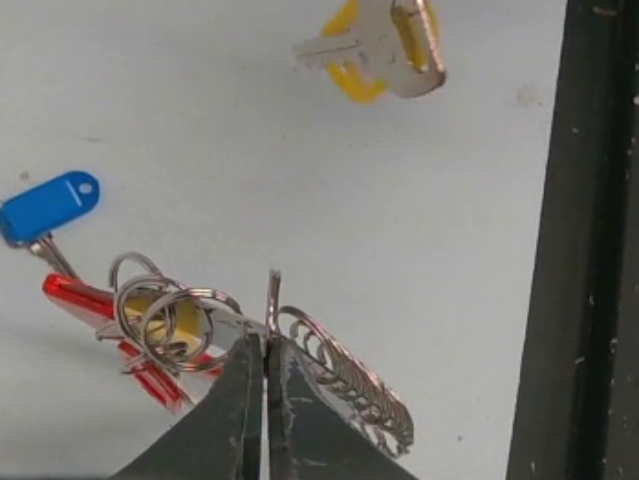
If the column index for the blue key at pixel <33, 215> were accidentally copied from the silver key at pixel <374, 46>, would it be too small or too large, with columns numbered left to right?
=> Too large
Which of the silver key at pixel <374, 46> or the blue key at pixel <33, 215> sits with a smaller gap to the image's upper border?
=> The silver key
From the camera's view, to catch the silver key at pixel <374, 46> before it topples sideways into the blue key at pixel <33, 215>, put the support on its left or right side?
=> Left
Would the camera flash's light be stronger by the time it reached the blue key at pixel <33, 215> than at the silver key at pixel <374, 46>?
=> No
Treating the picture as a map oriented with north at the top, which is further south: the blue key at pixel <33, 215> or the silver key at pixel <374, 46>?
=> The blue key
